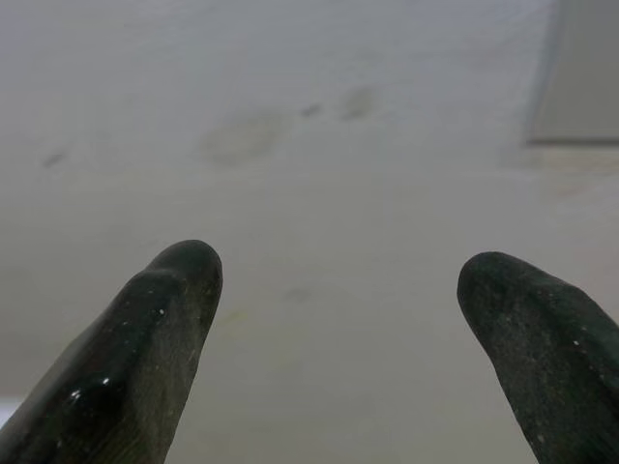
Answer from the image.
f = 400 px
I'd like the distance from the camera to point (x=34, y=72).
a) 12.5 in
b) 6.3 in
a)
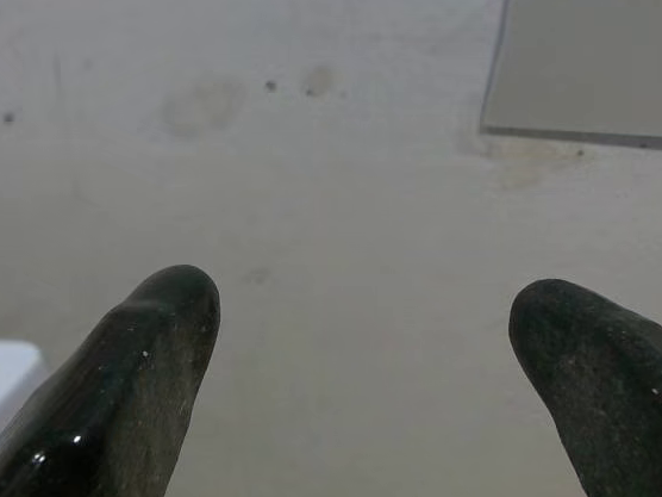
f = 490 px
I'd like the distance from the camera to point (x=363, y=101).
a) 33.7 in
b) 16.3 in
b)
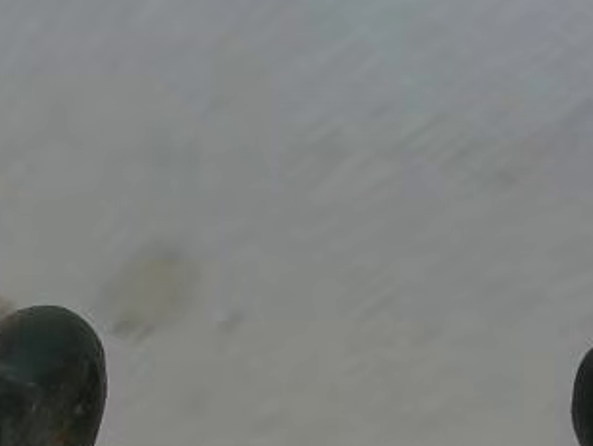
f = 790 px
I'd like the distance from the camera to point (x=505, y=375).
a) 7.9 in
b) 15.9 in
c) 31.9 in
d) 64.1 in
a)
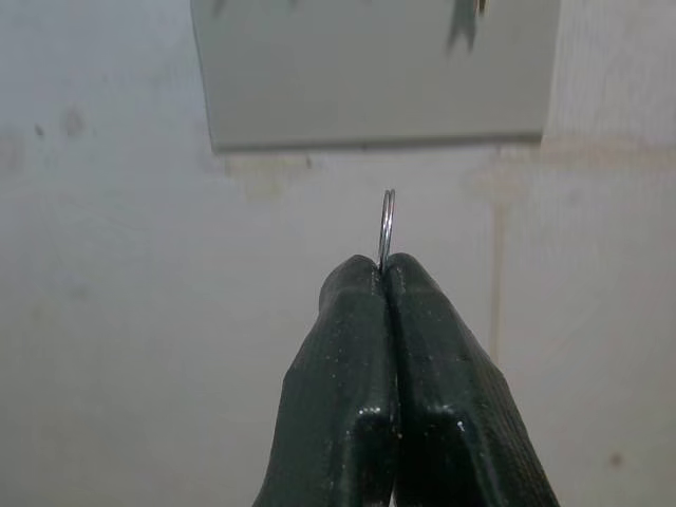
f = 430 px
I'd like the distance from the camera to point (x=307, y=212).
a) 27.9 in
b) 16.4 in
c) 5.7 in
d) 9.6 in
b)
